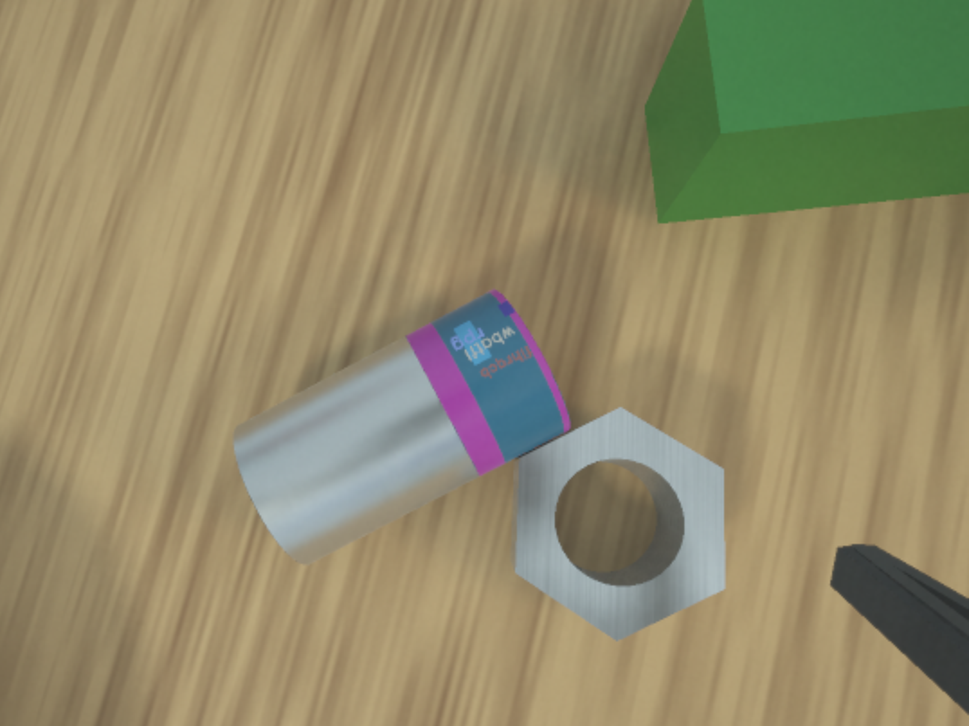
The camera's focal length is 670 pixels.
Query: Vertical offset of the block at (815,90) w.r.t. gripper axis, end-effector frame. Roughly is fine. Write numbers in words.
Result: Sixty-two millimetres up
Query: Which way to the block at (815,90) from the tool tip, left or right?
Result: Right
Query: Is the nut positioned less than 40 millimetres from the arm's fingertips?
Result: No
